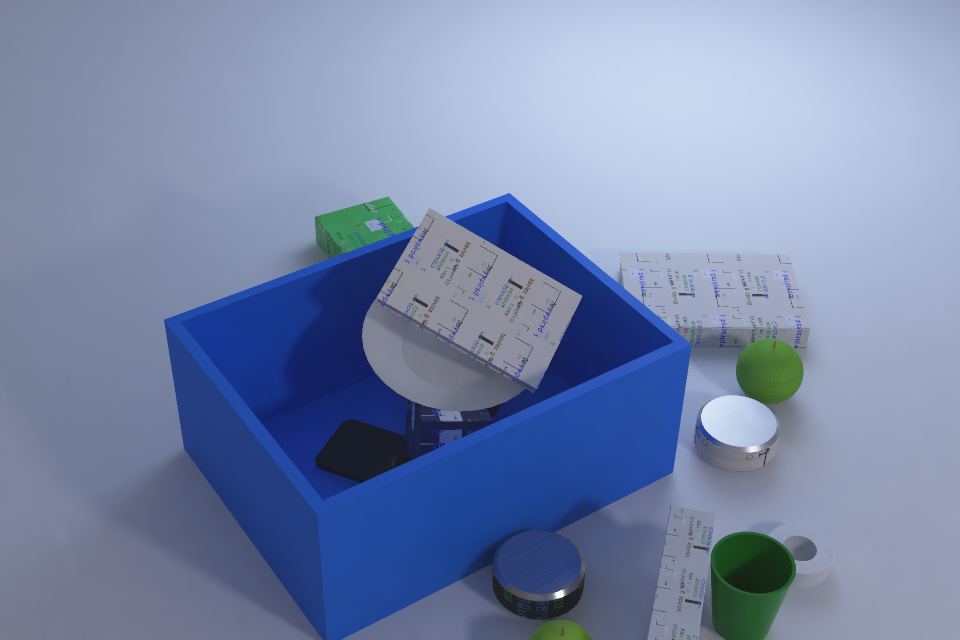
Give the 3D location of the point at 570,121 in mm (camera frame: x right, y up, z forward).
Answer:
(125, 275, 1974)

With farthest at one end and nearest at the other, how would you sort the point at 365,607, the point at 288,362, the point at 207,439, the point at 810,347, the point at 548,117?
the point at 548,117, the point at 810,347, the point at 288,362, the point at 207,439, the point at 365,607

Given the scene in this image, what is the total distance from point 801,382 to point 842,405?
5.7cm

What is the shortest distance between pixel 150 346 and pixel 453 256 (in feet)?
1.323

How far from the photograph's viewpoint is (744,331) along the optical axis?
5.207 feet

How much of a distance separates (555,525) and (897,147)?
0.864m

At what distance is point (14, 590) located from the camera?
1.313 meters

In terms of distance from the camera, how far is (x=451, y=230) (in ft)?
4.599

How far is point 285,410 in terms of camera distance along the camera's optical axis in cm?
149.9

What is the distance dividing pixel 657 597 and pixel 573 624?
8.0cm

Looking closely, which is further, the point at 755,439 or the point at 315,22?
the point at 315,22

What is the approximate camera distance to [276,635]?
127.9cm

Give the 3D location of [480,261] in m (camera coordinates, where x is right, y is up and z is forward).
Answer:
(0.000, 0.057, 1.396)

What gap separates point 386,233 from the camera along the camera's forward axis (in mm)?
1693

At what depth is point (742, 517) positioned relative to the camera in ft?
4.596

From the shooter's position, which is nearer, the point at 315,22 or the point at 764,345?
the point at 764,345

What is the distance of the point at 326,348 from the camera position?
4.867 ft
